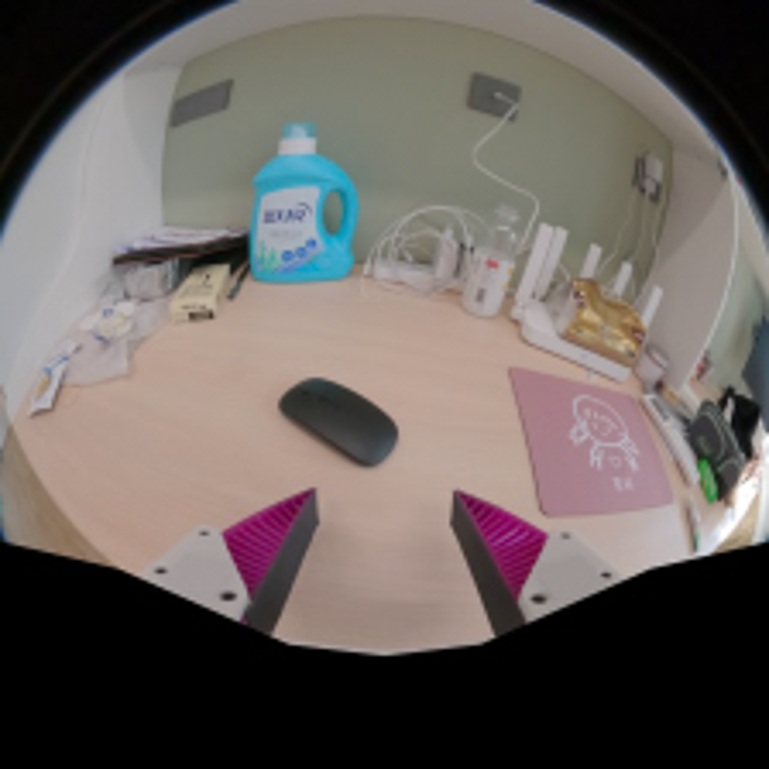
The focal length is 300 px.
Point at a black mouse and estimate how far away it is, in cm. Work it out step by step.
Position in the image: (338, 420)
Opposite edges: (292, 386), (390, 451)
Span in pixels = √((390 − 292)² + (451 − 386)²) = 118 px
Physical span ≈ 10.5 cm
Distance from the camera = focal length × physical span ÷ span in pixels = 300 × 10.5 ÷ 118 = 26.7 cm
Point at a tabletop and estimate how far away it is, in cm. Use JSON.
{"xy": [173, 482], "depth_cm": 19.3}
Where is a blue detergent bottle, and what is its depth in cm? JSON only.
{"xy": [303, 204], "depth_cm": 38.3}
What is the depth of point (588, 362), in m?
0.398
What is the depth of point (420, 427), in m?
0.281
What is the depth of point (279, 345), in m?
0.343
